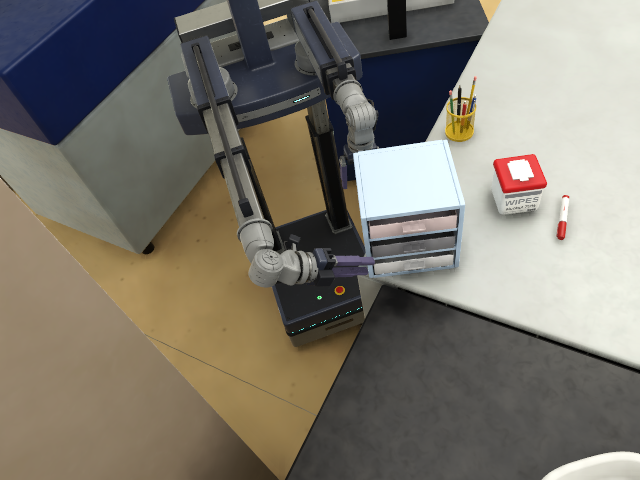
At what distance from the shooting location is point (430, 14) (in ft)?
8.322

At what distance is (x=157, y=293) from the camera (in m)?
2.872

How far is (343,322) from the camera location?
8.128ft

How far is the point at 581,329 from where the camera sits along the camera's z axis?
115.5cm

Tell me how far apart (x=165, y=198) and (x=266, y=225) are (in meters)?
1.996

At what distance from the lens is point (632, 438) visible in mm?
1022

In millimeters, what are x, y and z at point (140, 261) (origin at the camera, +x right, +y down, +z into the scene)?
(-1025, 123, 3023)

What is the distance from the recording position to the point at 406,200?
1134 millimetres

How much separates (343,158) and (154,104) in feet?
5.343

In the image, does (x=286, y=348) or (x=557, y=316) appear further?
(x=286, y=348)

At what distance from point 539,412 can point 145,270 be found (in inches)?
93.91

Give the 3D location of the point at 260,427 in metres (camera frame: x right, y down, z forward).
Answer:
(-0.264, 0.833, 2.353)

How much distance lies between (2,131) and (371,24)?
179.1cm

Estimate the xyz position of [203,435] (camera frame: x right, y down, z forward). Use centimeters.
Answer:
(-28.7, 48.1, 130.3)

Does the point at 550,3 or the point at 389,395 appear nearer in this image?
the point at 389,395

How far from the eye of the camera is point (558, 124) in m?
1.525

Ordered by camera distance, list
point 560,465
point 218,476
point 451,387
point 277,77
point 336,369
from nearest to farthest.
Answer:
1. point 560,465
2. point 451,387
3. point 218,476
4. point 277,77
5. point 336,369

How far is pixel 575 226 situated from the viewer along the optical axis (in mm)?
1313

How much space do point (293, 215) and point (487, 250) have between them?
1.840 m

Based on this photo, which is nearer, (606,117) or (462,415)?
(462,415)

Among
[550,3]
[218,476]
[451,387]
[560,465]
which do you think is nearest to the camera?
[560,465]

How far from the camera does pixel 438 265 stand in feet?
4.207

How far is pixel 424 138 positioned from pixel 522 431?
206.9cm
